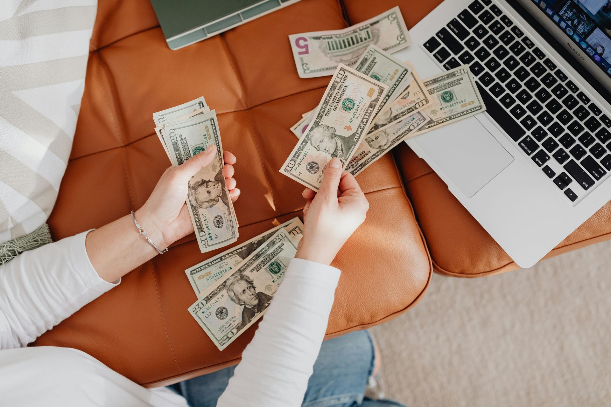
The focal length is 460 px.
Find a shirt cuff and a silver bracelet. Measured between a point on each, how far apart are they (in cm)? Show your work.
Shirt cuff: pixel (87, 265), depth ~ 54.2 cm
Silver bracelet: pixel (146, 235), depth ~ 55.0 cm
Gap across the image ~ 7.5 cm
Depth gap = 55.0 - 54.2 = 0.8 cm
Total distance = sqrt(gap across the image**2 + depth gap**2) = sqrt(7.5**2 + 0.8**2) = 7.5 cm
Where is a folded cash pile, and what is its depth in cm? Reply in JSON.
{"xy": [210, 179], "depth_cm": 57.8}
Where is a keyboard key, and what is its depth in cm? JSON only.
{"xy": [500, 114], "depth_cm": 56.7}
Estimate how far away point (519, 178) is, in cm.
55.5
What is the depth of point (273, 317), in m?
0.481
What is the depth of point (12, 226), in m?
0.549
